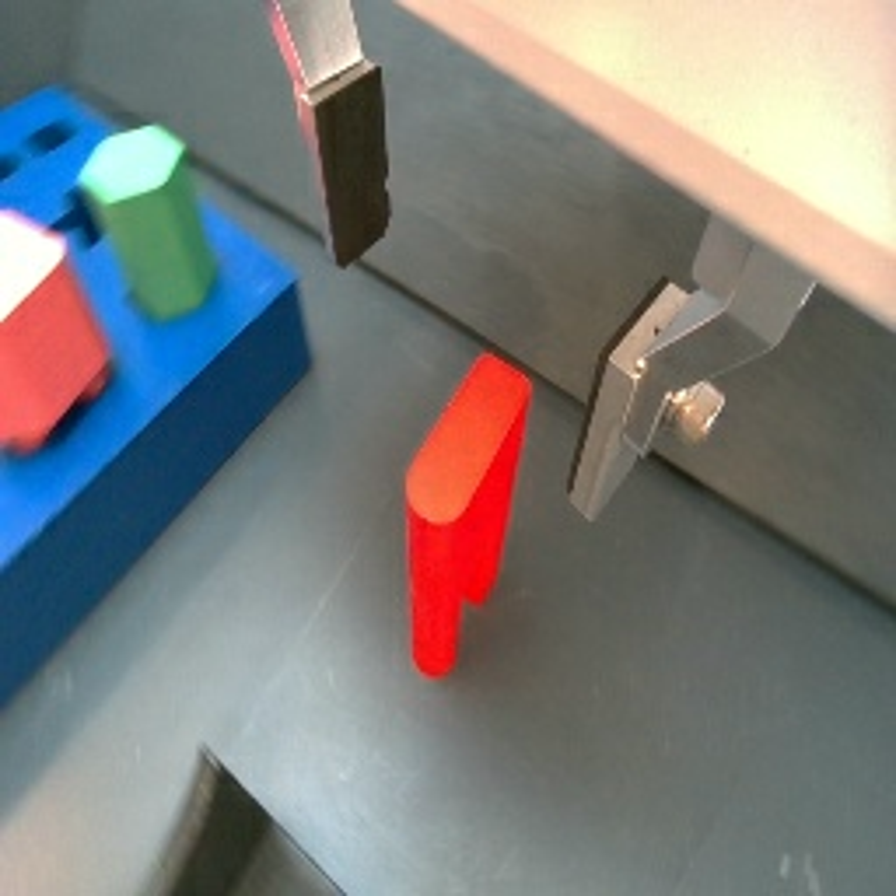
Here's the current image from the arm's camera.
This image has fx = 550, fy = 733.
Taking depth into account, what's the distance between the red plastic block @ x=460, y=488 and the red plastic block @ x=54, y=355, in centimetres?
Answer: 16.7 centimeters
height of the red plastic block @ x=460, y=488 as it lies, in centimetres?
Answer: 10.1 centimeters
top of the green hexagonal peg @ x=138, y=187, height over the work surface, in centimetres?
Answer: 10.1 centimeters
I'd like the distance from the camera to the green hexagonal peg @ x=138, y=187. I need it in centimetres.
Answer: 22.2 centimeters
